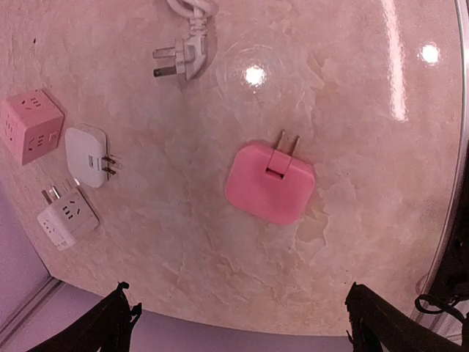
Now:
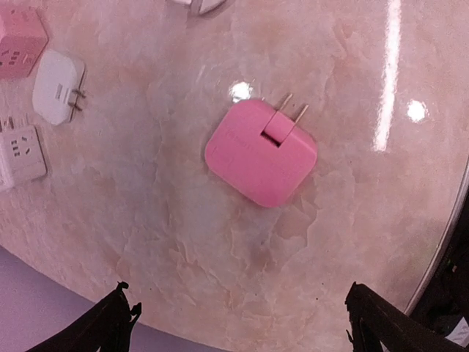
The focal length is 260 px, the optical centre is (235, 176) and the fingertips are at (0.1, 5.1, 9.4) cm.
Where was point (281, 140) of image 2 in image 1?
[283, 172]
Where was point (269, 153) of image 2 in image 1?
[276, 185]
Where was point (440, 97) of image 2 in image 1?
[421, 97]
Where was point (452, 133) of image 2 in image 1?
[438, 127]
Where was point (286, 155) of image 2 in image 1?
[290, 183]
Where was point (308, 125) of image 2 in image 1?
[304, 152]
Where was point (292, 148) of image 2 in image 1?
[294, 177]
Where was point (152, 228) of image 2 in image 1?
[199, 251]
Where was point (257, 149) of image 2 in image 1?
[265, 184]
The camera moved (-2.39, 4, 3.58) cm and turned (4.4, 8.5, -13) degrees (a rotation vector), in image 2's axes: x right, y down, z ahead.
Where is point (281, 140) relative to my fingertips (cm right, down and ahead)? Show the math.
Match in image 1: (283, 172)
Lens distortion: small
Without the rotation = (283, 172) rotated by (-4.4, -8.5, 13) degrees = (242, 198)
Disparity in y = 198 - 140 = 58 px
Pixels from centre = 198 - 176 = 22 px
Depth = (focal length * move down - pixels from centre * move ahead) / disparity = (260 * 4 - 22 * 3.58) / 58 = (1040 - 78.76) / 58 = 961.24 / 58 = 16.6 cm
Right of the camera = (x - centre x) * depth / focal length = (281 - 235) * 16.6 / 260 = 2.9 cm
Down from the camera = (y - centre y) * depth / focal length = (140 - 176) * 16.6 / 260 = -2.3 cm
Offset = (right, down, depth) - fingertips = (2.9, -2.3, 16.6) - (0.1, 5.1, 9.4) = (2.8, -7.4, 7.2) cm
Would closing now pinch that exact spot? no
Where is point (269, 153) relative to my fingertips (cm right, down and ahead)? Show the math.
Match in image 1: (276, 185)
Lens distortion: small
Without the rotation = (276, 185) rotated by (-4.4, -8.5, 13) degrees = (232, 209)
Disparity in y = 209 - 153 = 56 px
Pixels from centre = 209 - 176 = 33 px
Depth = (focal length * move down - pixels from centre * move ahead) / disparity = (260 * 4 - 33 * 3.58) / 56 = (1040 - 118.14) / 56 = 921.86 / 56 = 16.5 cm
Right of the camera = (x - centre x) * depth / focal length = (269 - 235) * 16.5 / 260 = 2.2 cm
Down from the camera = (y - centre y) * depth / focal length = (153 - 176) * 16.5 / 260 = -1.5 cm
Offset = (right, down, depth) - fingertips = (2.2, -1.5, 16.5) - (0.1, 5.1, 9.4) = (2.1, -6.6, 7.1) cm
Would closing now pinch that exact spot? no
